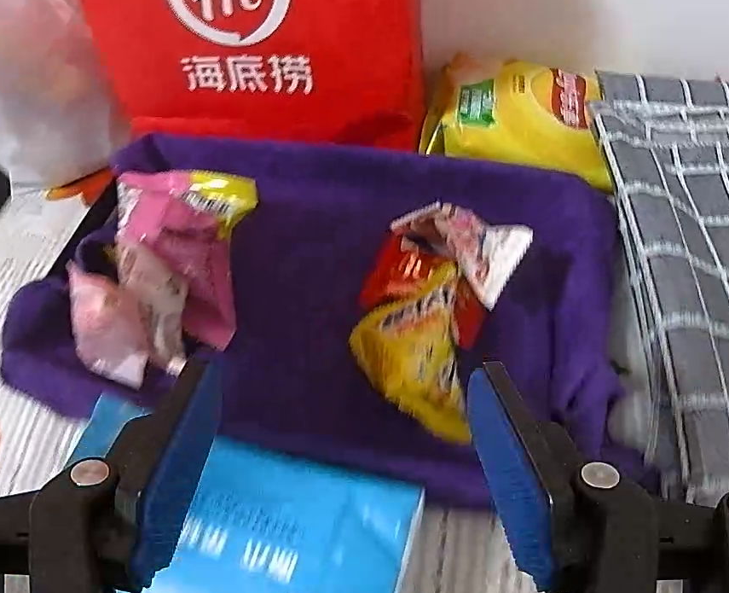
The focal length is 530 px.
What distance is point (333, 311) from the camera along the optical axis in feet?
1.010

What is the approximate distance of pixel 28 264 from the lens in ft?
1.138

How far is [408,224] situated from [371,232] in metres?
0.026

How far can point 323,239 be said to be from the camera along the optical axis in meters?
0.341

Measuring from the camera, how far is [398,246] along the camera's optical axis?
31.3 centimetres

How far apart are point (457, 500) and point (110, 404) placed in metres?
0.165

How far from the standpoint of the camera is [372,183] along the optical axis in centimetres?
35.0

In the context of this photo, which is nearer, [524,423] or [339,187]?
[524,423]

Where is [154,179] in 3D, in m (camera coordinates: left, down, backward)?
(0.130, -0.070, -0.301)

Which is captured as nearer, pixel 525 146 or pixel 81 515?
pixel 81 515

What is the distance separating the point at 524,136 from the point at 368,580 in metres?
0.289

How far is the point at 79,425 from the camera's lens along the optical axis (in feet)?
0.894

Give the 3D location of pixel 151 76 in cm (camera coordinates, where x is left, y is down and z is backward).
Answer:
(15.2, -15.4, -32.9)

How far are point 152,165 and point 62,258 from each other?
10.4cm

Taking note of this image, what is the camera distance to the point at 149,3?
0.278 m

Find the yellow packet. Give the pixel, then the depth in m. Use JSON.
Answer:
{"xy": [410, 348], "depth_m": 0.233}

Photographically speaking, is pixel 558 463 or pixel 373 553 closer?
pixel 558 463

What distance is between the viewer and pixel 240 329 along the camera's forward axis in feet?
0.997
